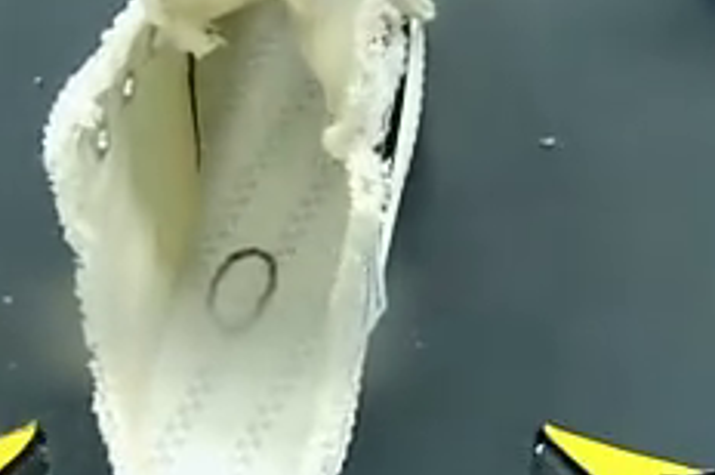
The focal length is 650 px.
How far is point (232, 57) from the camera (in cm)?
25.5
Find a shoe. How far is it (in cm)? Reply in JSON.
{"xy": [235, 131], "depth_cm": 24.6}
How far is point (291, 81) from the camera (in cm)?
25.3
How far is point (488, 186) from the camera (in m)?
0.253
